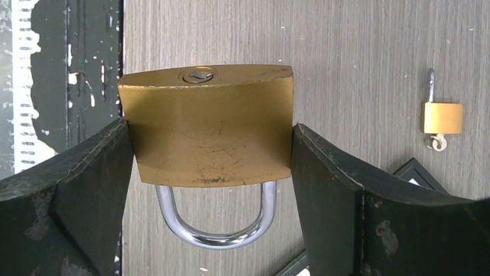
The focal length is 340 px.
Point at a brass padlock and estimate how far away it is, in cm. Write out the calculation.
Position in the image: (442, 113)
Edges: (422, 108), (462, 113)
Size in pixels = sqrt((462 - 422)^2 + (113 - 108)^2) = 40 px
Real size ≈ 3.9 cm
Depth = focal length * real size / size in pixels = 340 * 3.9 / 40 = 33.1 cm
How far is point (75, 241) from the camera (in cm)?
8.4
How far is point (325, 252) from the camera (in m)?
0.10
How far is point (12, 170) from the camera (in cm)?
39.5
